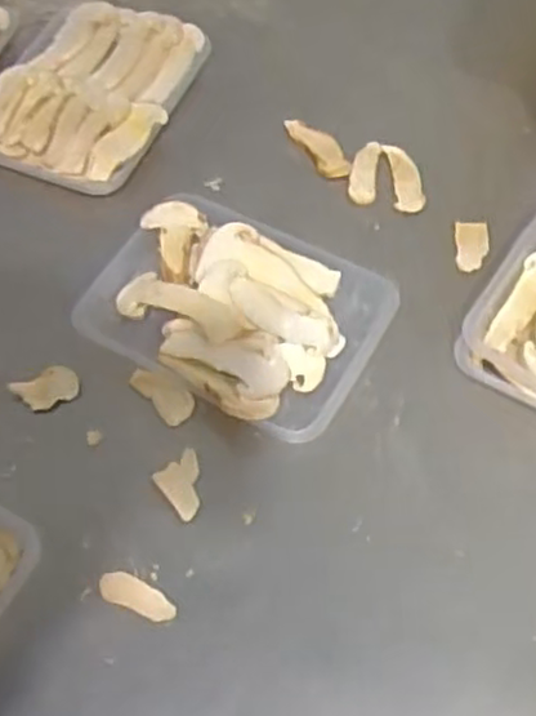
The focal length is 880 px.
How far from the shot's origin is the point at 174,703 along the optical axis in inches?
18.20

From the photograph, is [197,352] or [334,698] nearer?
[334,698]

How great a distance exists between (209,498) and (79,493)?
3.09 inches

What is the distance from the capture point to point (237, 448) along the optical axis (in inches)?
20.85

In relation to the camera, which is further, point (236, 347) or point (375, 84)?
point (375, 84)

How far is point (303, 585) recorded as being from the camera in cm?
49.3

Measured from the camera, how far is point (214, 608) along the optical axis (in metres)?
0.48

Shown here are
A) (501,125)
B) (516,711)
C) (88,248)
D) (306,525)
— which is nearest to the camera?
(516,711)

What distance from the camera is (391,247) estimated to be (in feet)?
2.00

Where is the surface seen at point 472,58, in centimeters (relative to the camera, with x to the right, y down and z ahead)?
(15.5, -22.8, 67.5)

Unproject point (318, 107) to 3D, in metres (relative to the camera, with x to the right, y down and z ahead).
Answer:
(0.038, -0.190, 0.668)

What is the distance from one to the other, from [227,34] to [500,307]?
0.33 metres

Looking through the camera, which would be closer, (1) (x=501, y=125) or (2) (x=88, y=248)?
(2) (x=88, y=248)

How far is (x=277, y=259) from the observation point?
1.899 ft

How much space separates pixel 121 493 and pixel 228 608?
0.309ft

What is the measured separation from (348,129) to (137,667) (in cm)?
41.1

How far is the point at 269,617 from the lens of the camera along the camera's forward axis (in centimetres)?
48.4

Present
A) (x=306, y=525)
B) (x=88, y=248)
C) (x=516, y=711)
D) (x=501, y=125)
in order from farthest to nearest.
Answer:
(x=501, y=125)
(x=88, y=248)
(x=306, y=525)
(x=516, y=711)

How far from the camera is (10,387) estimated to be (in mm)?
549

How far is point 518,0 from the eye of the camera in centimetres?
66.8

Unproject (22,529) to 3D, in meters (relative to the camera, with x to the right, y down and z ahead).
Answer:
(-0.140, 0.098, 0.494)

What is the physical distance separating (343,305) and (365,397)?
7.2cm

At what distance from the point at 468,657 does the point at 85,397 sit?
0.27 meters
